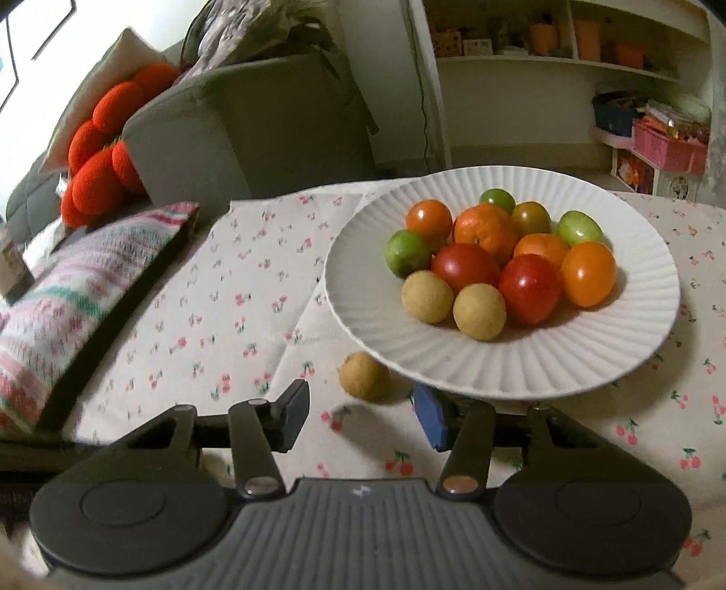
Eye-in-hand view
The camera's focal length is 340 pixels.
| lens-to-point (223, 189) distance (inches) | 15.4 |
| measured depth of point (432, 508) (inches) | 1.9 |
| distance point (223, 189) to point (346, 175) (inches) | 16.0 |
